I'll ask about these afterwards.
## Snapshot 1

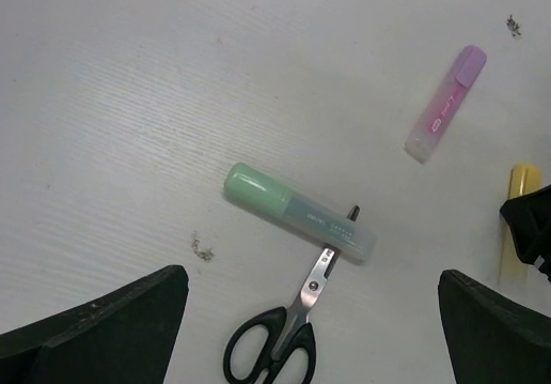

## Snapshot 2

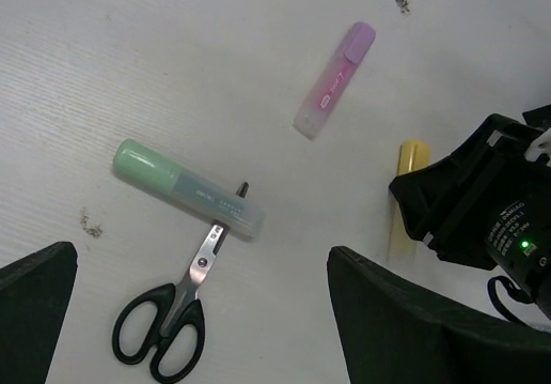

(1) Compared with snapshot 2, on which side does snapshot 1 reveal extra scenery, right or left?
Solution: left
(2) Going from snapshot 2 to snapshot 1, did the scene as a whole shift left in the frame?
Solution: no
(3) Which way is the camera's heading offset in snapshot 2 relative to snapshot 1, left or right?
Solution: right
